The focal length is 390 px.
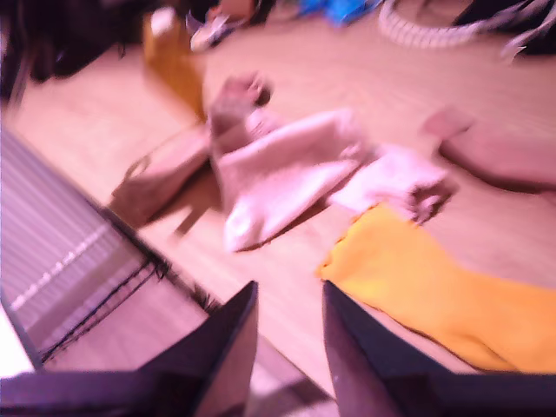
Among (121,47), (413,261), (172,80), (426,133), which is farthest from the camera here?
(121,47)

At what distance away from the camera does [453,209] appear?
32.8 centimetres

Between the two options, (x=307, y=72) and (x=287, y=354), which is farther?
(x=307, y=72)

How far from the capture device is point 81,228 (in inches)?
49.19

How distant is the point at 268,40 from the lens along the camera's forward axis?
0.639 metres

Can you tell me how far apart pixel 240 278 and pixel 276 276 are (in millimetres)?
34

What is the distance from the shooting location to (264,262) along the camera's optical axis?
0.349 m

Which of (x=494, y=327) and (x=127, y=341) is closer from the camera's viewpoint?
(x=494, y=327)

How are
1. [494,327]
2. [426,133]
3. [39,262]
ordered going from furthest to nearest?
[39,262] > [426,133] > [494,327]

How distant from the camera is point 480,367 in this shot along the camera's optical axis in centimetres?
24.0

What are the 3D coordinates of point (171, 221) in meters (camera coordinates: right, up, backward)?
(-0.120, -0.011, -0.421)

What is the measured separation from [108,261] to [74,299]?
0.518 feet

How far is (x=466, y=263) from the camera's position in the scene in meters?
0.294

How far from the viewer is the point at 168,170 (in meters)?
0.442

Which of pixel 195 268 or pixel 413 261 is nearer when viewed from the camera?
pixel 413 261

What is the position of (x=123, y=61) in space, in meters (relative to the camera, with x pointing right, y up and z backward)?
(-0.306, 0.286, -0.757)

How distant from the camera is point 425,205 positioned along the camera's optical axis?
0.323 meters

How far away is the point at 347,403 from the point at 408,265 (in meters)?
0.195

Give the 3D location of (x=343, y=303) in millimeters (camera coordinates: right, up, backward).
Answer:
(17, -26, -111)

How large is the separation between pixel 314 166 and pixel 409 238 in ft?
0.379

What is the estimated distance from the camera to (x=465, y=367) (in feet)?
0.814

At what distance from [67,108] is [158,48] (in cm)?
46.7

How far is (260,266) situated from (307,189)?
0.081 m
